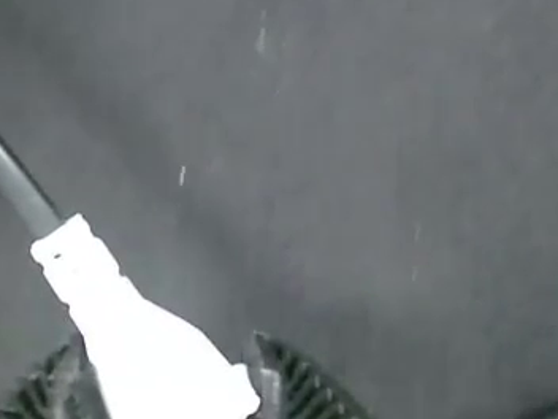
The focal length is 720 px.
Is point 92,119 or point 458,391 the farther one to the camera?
point 458,391

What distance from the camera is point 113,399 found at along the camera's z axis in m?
0.116

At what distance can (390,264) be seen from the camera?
0.511 ft

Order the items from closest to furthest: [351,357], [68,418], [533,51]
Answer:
[68,418] → [533,51] → [351,357]

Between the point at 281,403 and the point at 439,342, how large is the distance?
65 mm

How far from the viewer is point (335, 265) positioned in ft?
0.510

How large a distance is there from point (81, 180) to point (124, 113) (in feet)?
0.055

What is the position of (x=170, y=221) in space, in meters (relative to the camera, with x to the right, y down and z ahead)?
(-0.023, 0.002, 0.149)

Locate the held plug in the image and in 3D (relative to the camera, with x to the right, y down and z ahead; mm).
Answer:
(157, 372), at (-20, 27, 118)

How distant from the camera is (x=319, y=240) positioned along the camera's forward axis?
15.3 cm

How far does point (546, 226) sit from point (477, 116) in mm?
29

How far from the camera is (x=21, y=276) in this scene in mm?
153

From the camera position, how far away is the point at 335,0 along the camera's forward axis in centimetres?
13.3

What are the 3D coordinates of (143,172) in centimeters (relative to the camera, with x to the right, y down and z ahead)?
(-2.7, -0.8, 14.4)

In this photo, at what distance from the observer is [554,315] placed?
163 mm

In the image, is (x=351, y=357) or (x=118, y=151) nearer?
(x=118, y=151)

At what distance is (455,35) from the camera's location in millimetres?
137

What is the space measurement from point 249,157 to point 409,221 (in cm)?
3.6
